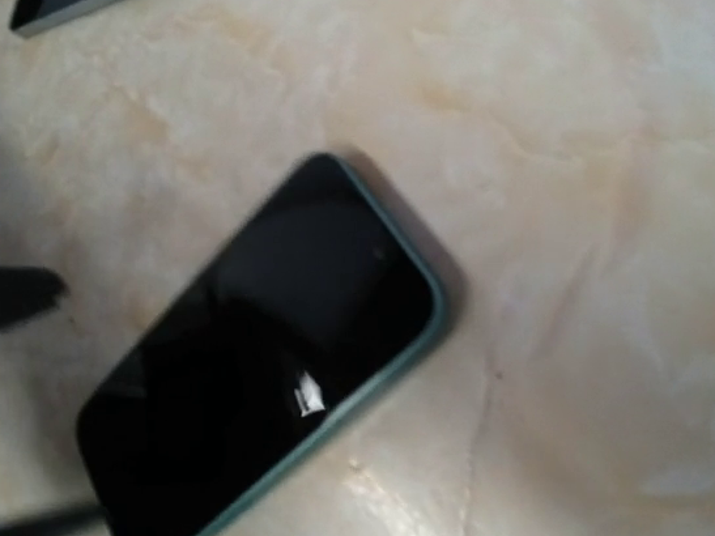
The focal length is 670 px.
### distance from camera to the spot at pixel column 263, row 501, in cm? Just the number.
19.7

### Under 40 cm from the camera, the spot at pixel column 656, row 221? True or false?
True.

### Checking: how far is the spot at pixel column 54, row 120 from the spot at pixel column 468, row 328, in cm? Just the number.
22.9

